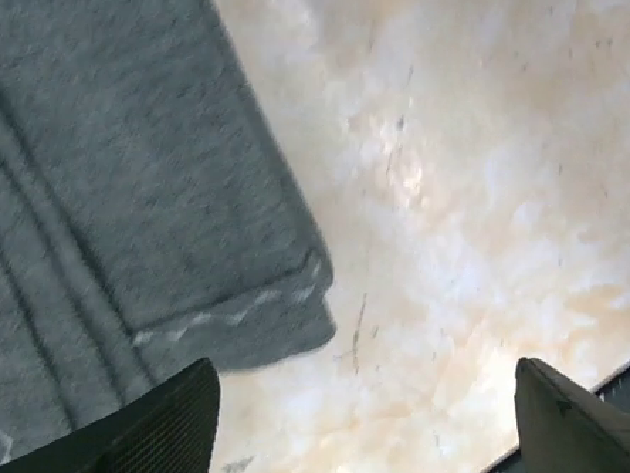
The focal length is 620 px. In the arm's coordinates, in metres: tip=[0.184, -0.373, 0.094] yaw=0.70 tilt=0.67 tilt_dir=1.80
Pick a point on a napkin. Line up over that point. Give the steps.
Napkin: at (12, 168)
Spot straight below the gripper: (313, 314)
Offset right in the picture ≈ -0.083 m
Offset up in the picture ≈ 0.046 m
Picture right, in the arm's axes = (cos(yaw), sin(yaw)) = (cos(0.70), sin(0.70)) = (0.765, 0.644)
Picture up, in the arm's axes = (-sin(yaw), cos(yaw)) = (-0.644, 0.765)
Move = offset right · picture right + offset up · picture up = -0.083 · (0.765, 0.644) + 0.046 · (-0.644, 0.765) = (-0.093, -0.018) m
Goal = tip + move = (0.184, -0.373) + (-0.093, -0.018) = (0.091, -0.391) m
Distance to move = √((-0.093)² + (-0.018)²) = 0.095 m
Lined up before the move (within 0.02 m)? 0.095 ≥ 0.02, so no
